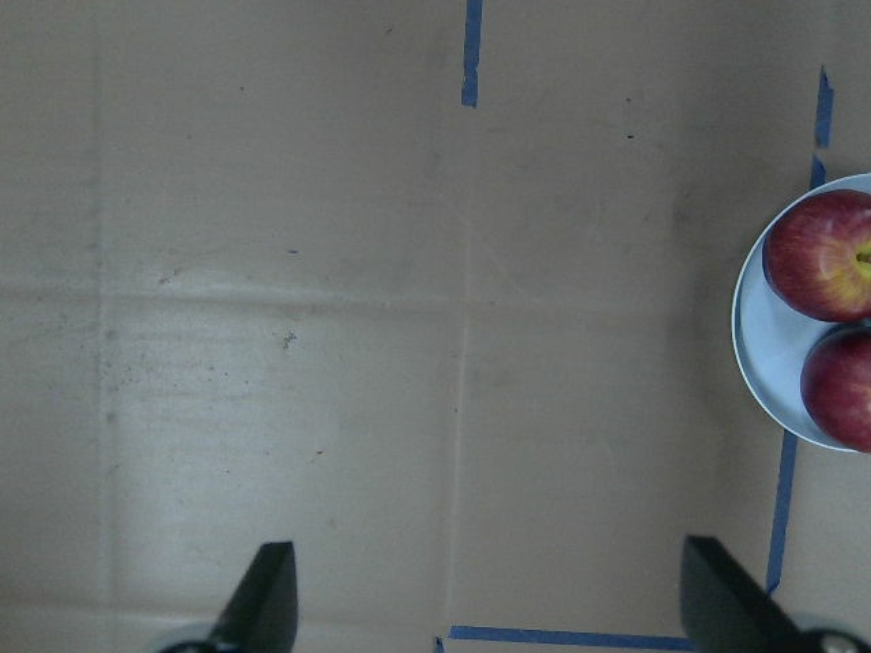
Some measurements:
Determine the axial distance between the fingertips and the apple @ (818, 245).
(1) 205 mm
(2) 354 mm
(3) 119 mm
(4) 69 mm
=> (1) 205 mm
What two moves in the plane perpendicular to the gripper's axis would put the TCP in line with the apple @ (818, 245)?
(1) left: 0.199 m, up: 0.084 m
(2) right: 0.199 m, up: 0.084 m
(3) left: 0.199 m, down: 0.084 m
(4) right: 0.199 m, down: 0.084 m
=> (2) right: 0.199 m, up: 0.084 m
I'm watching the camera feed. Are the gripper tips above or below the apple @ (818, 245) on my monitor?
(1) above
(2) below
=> (2) below
